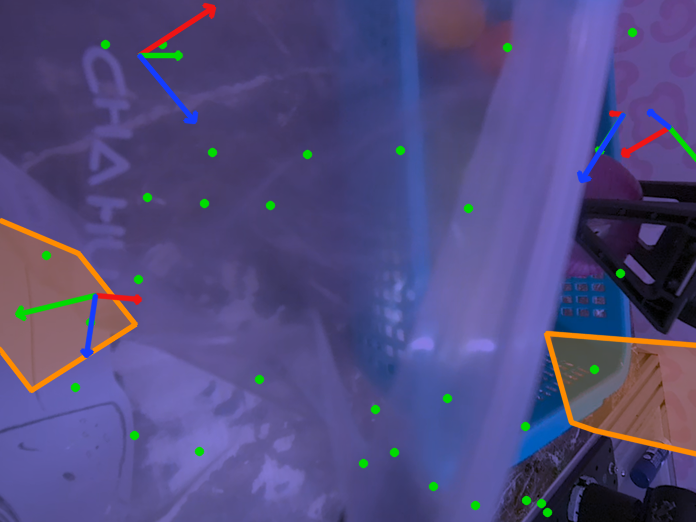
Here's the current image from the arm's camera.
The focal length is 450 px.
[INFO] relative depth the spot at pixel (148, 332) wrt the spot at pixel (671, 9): -0.327 meters.
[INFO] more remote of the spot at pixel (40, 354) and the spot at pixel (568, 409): The spot at pixel (568, 409).
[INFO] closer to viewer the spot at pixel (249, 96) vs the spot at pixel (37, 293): The spot at pixel (37, 293).
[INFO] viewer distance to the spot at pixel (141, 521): 0.248 meters.
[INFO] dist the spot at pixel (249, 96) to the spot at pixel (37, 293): 0.145 meters.
